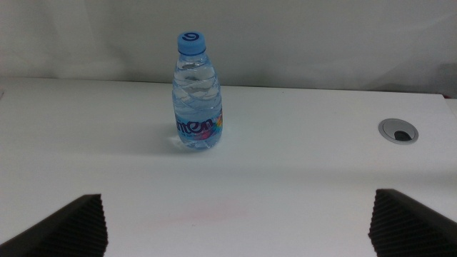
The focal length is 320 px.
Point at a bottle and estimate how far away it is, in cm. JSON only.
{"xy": [197, 99], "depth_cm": 40.6}
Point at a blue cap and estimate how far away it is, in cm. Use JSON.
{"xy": [191, 39], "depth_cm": 36.3}
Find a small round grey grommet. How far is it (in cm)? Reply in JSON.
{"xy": [397, 130], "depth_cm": 48.5}
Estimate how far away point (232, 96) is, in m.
0.555
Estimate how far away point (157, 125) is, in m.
0.506
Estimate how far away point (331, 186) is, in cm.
41.3
